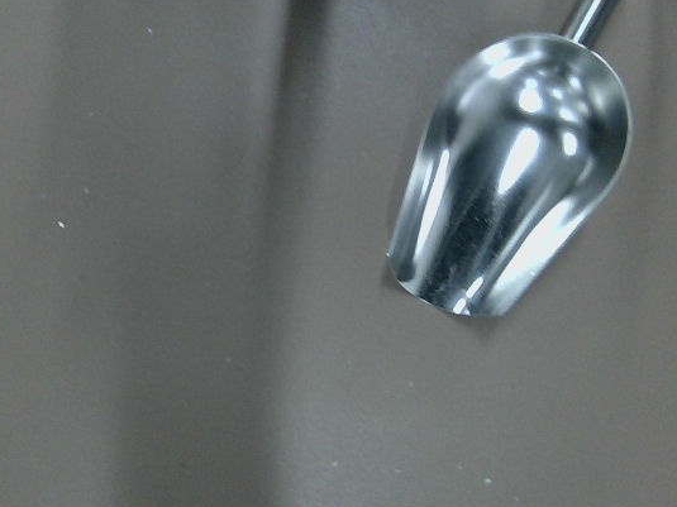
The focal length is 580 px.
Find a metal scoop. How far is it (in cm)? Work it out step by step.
Pixel: (524, 149)
Edge pixels: (447, 83), (621, 162)
Size in the image = sqrt((621 - 447)^2 + (162 - 83)^2) = 191 px
Physical size: about 9.6 cm
Depth = focal length * physical size / size in the image = 580 * 9.6 / 191 = 29.2 cm
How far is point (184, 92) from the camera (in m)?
0.325
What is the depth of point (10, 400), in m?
0.321
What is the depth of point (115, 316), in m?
0.323
